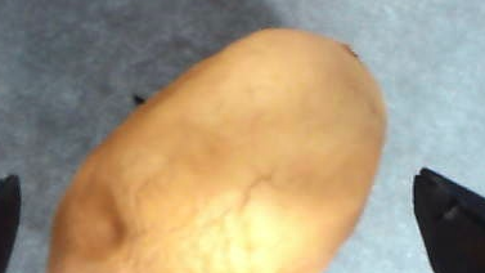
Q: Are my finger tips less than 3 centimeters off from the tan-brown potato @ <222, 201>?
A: Yep.
